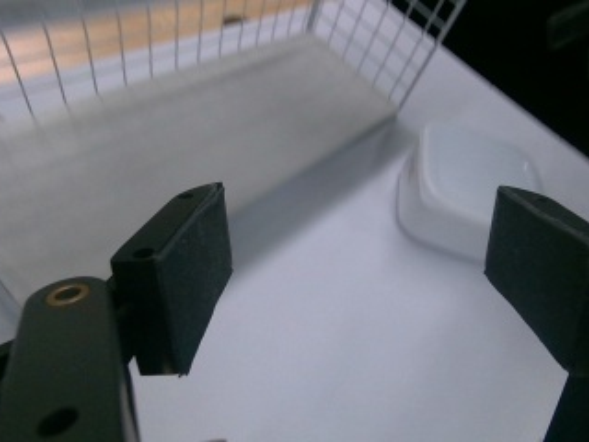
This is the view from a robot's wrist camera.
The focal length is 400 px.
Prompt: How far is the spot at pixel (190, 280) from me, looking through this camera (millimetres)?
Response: Maybe 87 mm.

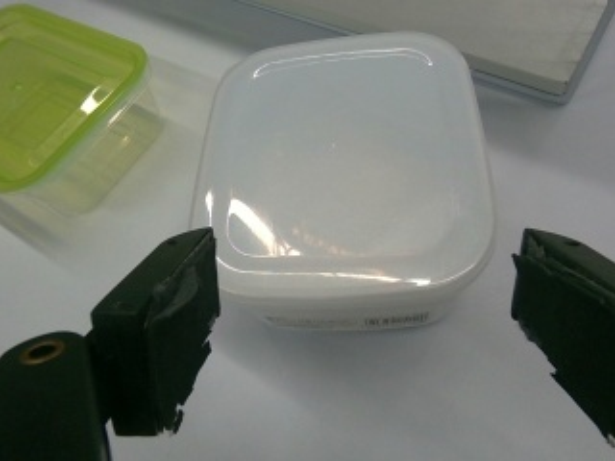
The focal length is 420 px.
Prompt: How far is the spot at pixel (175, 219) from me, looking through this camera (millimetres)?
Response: Maybe 247 mm.

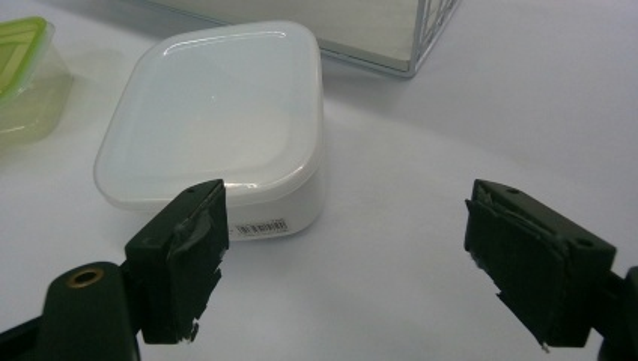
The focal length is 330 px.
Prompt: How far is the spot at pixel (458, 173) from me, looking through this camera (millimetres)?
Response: Maybe 207 mm.

